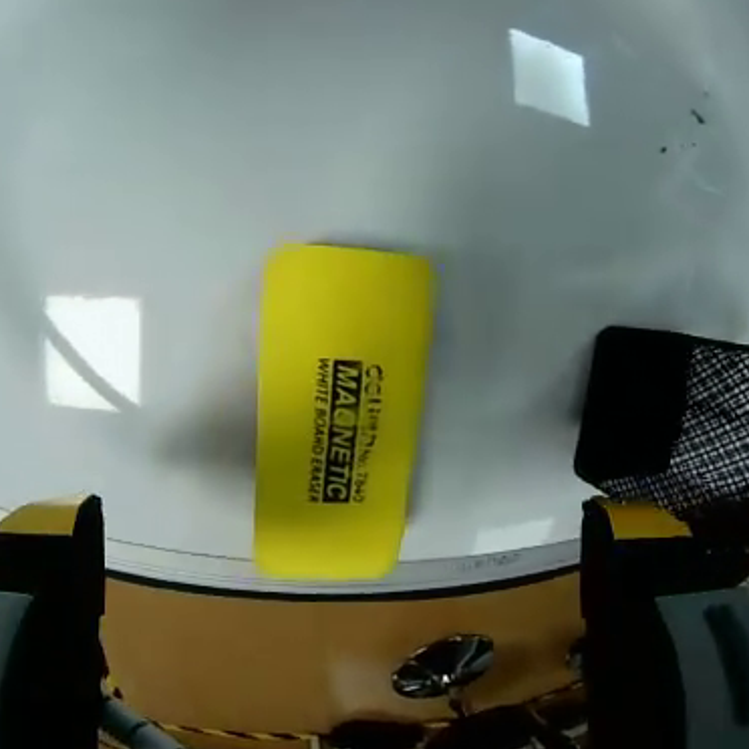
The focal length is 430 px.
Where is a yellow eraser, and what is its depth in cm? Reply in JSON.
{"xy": [343, 311], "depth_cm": 12.1}
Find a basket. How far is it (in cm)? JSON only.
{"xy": [701, 427], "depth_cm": 14.1}
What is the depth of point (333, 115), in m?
0.140
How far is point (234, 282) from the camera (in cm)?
14.0
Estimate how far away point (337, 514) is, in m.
0.125
